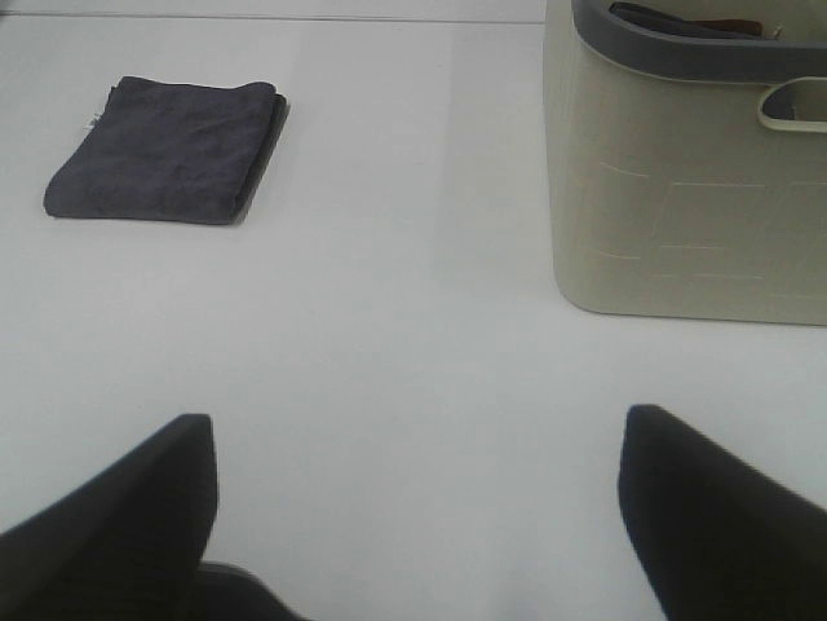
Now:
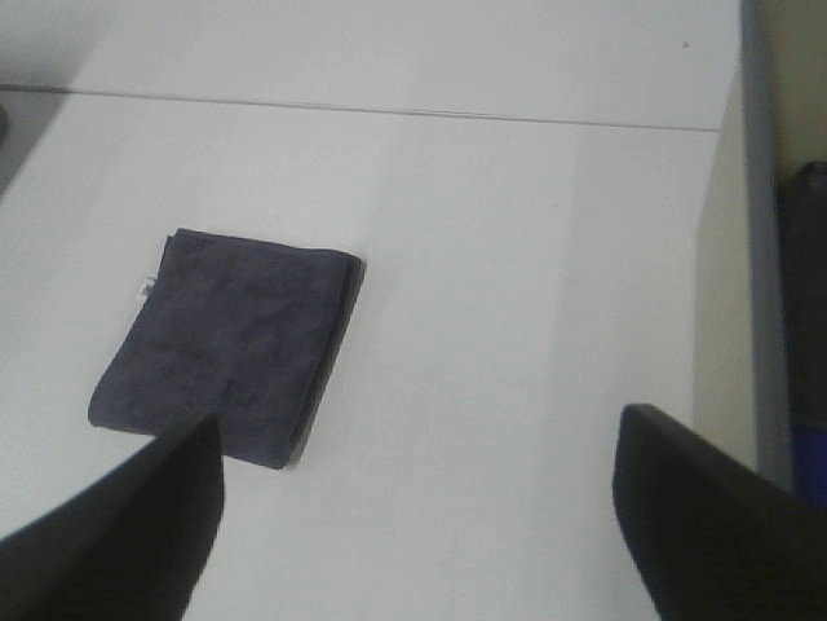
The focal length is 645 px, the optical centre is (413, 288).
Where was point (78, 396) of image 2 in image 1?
[31, 197]
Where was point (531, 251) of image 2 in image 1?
[424, 92]
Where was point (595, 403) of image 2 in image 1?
[481, 170]
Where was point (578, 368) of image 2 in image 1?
[466, 152]
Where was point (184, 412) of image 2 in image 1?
[138, 188]
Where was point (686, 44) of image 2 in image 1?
out of view
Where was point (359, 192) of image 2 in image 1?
[280, 65]
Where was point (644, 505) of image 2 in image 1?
on the gripper
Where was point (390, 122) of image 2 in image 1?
[302, 25]
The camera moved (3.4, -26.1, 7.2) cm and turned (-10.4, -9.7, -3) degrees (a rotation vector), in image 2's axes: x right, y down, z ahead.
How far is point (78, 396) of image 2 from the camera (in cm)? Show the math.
Same point in image 1: (31, 197)
Lens distortion: small
Without the rotation = (31, 197) rotated by (10.4, 9.7, 3) degrees = (161, 69)
Disparity in y = 69 - 396 = -327 px
Pixels from centre = 69 - 288 = -219 px
Depth = (focal length * move down - pixels from centre * move ahead) / disparity = (645 * (-26.1) - (-219) * 7.2) / (-327) = (-16834.5 - (-1576.8)) / (-327) = -15257.7 / (-327) = 46.7 cm
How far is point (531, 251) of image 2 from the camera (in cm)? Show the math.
Same point in image 1: (424, 92)
Lens distortion: small
Without the rotation = (424, 92) rotated by (10.4, 9.7, 3) degrees = (555, -47)
Disparity in y = -47 - 251 = -298 px
Pixels from centre = -47 - 288 = -335 px
Depth = (focal length * move down - pixels from centre * move ahead) / disparity = (645 * (-26.1) - (-335) * 7.2) / (-298) = (-16834.5 - (-2412)) / (-298) = -14422.5 / (-298) = 48.4 cm
